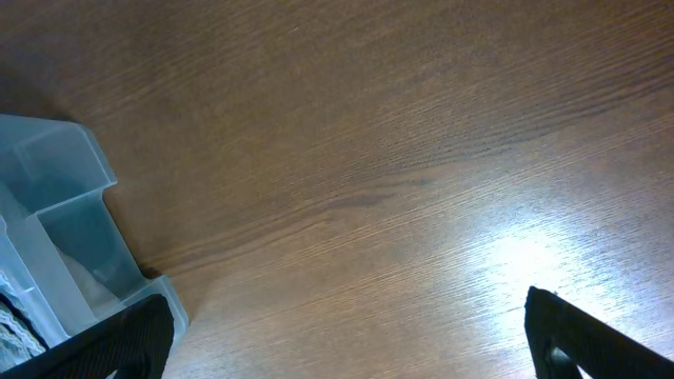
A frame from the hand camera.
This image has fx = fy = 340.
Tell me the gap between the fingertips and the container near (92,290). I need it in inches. 10.7 in
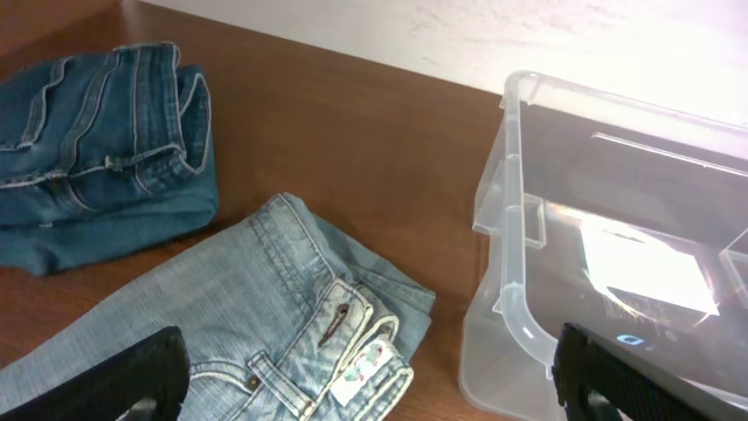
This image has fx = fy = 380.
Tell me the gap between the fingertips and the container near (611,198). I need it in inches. 16.3 in
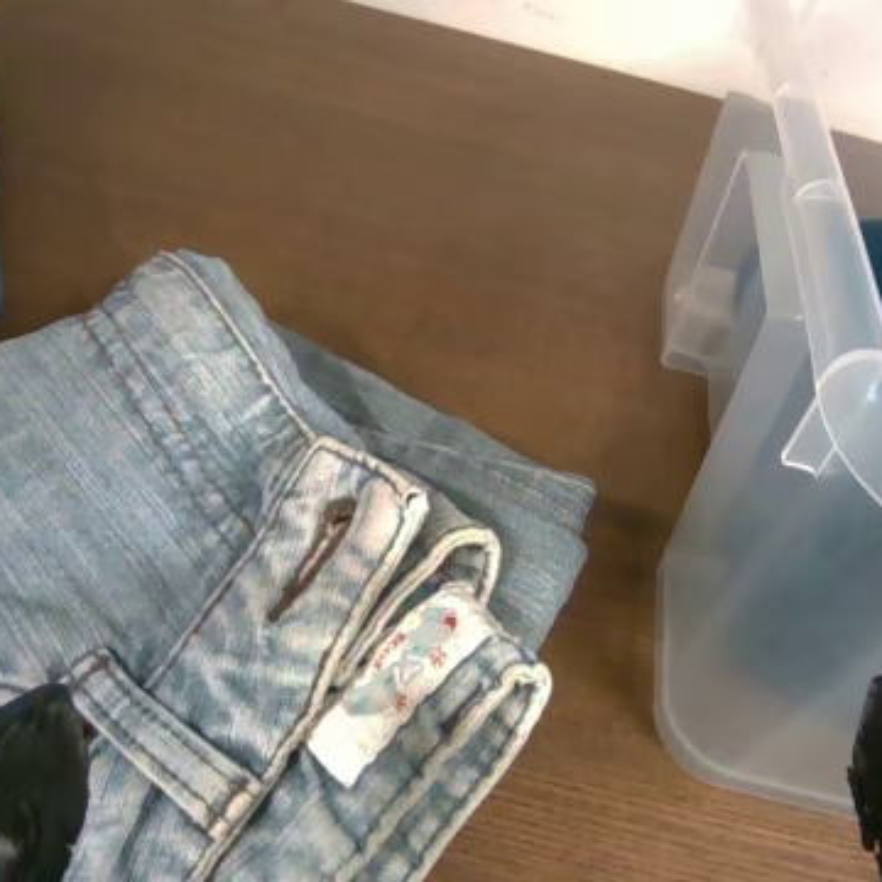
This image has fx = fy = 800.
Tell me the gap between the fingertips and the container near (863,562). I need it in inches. 3.6 in
